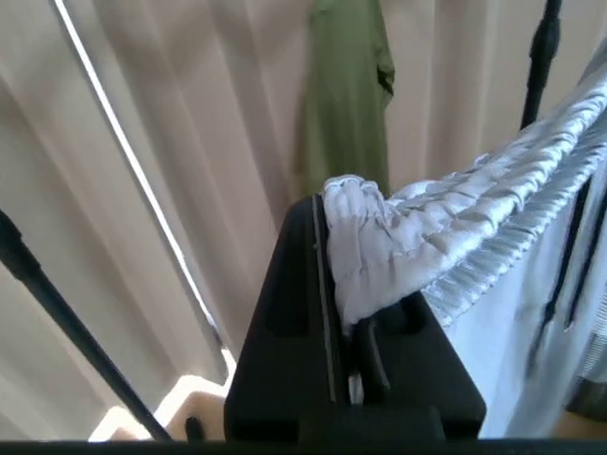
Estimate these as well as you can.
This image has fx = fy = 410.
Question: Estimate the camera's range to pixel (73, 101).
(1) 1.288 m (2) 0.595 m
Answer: (2) 0.595 m

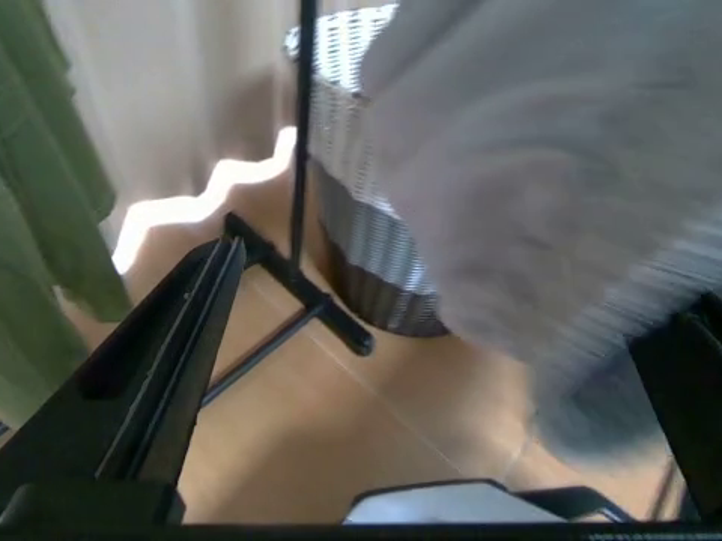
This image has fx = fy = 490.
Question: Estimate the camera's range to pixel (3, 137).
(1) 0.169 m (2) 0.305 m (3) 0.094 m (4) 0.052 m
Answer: (2) 0.305 m

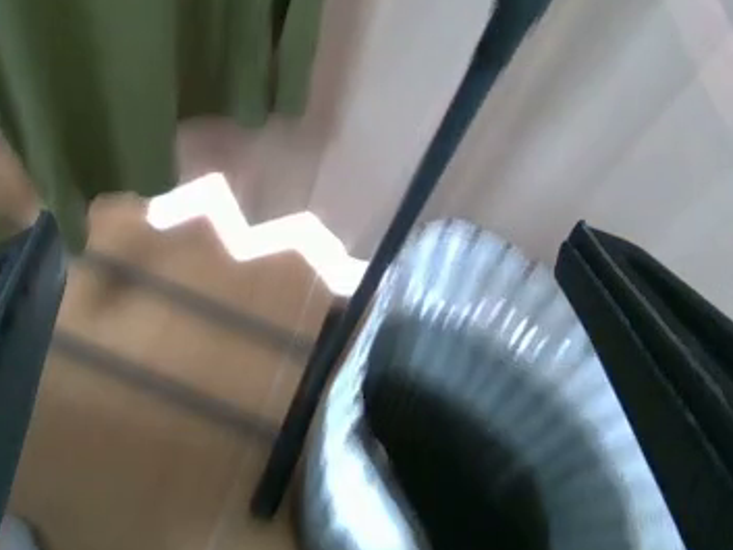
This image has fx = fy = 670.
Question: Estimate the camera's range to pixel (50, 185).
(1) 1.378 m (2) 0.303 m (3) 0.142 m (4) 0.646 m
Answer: (4) 0.646 m

